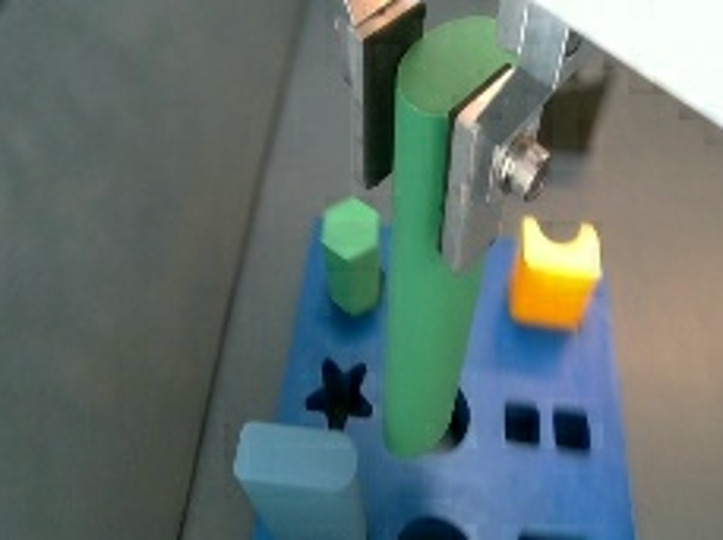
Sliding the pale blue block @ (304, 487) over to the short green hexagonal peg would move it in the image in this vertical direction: up.
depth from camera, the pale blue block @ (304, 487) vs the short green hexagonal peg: closer
